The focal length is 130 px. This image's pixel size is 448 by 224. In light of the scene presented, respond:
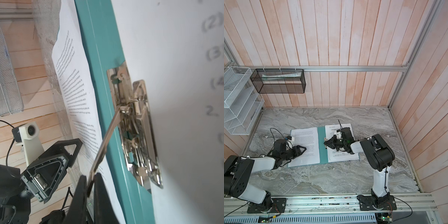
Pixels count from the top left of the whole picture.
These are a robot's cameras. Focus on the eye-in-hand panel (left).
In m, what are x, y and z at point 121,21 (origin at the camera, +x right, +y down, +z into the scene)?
(0.005, -0.054, 0.082)

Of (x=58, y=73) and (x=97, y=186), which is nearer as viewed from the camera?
(x=97, y=186)

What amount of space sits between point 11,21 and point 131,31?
0.705m

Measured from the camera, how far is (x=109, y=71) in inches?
4.05

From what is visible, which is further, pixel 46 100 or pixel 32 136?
pixel 46 100

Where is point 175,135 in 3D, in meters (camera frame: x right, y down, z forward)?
(0.032, 0.011, 0.074)

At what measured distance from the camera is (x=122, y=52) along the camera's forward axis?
0.296 feet

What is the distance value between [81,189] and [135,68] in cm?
7.8

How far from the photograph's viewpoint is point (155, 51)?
7.0 centimetres

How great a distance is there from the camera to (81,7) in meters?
0.121

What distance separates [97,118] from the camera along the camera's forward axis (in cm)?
15.7

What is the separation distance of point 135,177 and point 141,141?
0.121 feet

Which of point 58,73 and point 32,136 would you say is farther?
point 58,73

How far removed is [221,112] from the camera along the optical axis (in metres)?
0.056

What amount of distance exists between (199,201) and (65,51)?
0.229 m

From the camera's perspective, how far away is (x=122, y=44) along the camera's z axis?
87 mm

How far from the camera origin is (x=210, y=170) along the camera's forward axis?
0.065 metres
